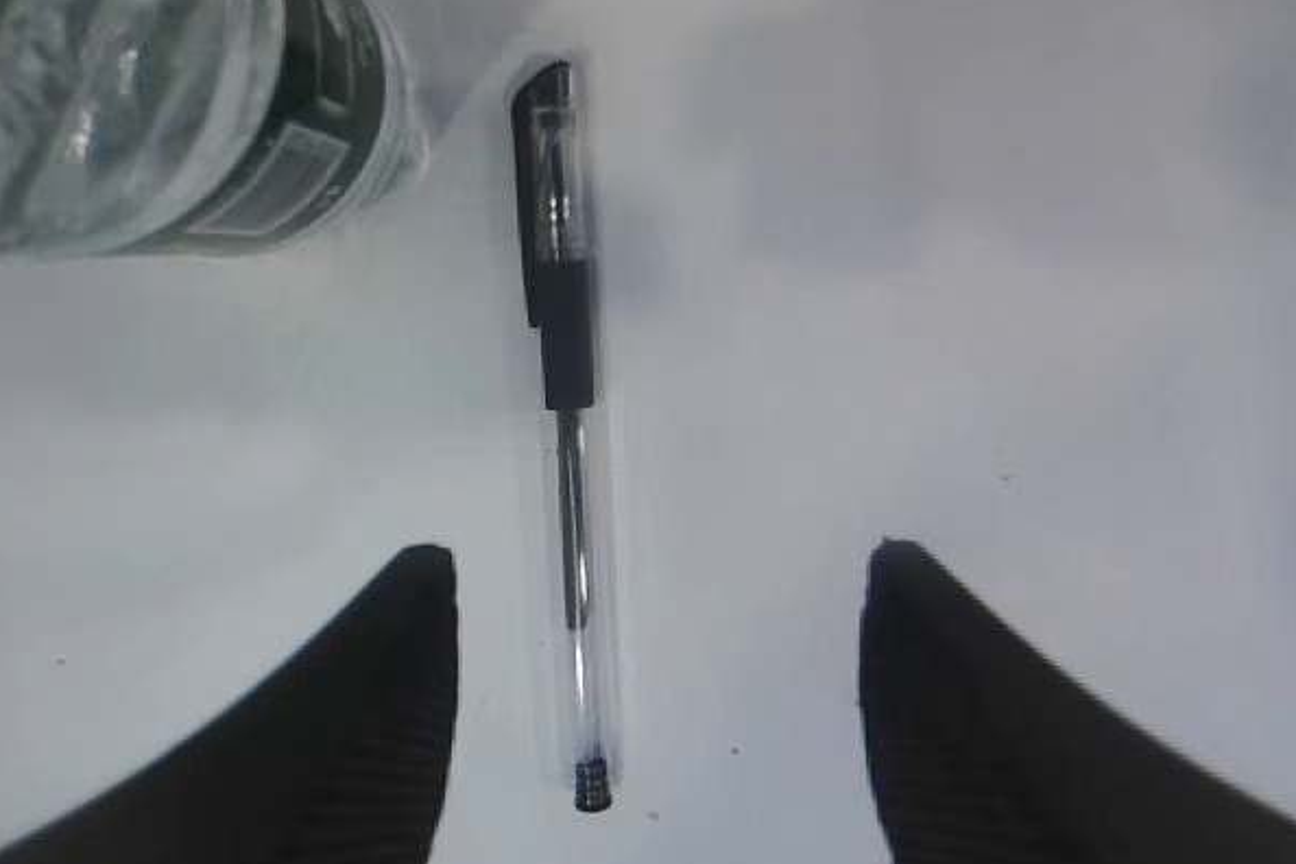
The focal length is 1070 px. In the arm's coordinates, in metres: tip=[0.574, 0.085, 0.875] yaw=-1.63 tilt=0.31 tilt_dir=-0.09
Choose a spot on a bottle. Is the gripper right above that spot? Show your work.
Bottle: pixel (173, 79)
Going straight down, the gripper lands at: (648, 461)
Offset right in the picture ≈ -0.052 m
Offset up in the picture ≈ 0.058 m
Picture right, in the arm's axes = (cos(yaw), sin(yaw)) = (cos(-1.63), sin(-1.63)) = (-0.059, -0.998)
Picture up, in the arm's axes = (-sin(yaw), cos(yaw)) = (0.998, -0.059)
Move = offset right × picture right + offset up × picture up = -0.052 × (-0.059, -0.998) + 0.058 × (0.998, -0.059) = (0.061, 0.048) m
Goal = tip + move = (0.574, 0.085) + (0.061, 0.048) = (0.635, 0.133) m
Length of the move = √(0.061² + 0.048²) = 0.078 m
Lined up (within 0.02 m)? 0.078 ≥ 0.02, so no
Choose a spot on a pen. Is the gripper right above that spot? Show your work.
Pen: pixel (550, 204)
Going straight down, the gripper lands at: (648, 461)
Offset right in the picture ≈ -0.020 m
Offset up in the picture ≈ 0.053 m
Picture right, in the arm's axes = (cos(yaw), sin(yaw)) = (cos(-1.63), sin(-1.63)) = (-0.059, -0.998)
Picture up, in the arm's axes = (-sin(yaw), cos(yaw)) = (0.998, -0.059)
Move = offset right × picture right + offset up × picture up = -0.020 × (-0.059, -0.998) + 0.053 × (0.998, -0.059) = (0.054, 0.017) m
Goal = tip + move = (0.574, 0.085) + (0.054, 0.017) = (0.628, 0.102) m
Length of the move = √(0.054² + 0.017²) = 0.057 m
Lined up (within 0.02 m)? 0.057 ≥ 0.02, so no
